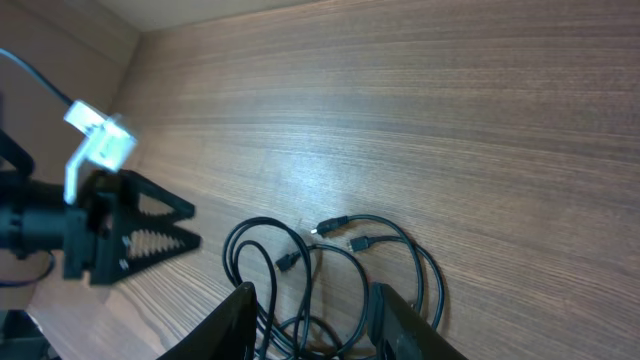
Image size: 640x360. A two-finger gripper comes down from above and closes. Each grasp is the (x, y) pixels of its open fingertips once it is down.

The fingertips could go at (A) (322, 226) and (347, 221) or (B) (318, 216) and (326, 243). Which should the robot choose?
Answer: B

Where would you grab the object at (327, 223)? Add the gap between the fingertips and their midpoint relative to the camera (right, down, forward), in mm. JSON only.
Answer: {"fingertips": [[331, 212], [338, 237]], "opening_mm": 35, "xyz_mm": [24, 59, 422]}

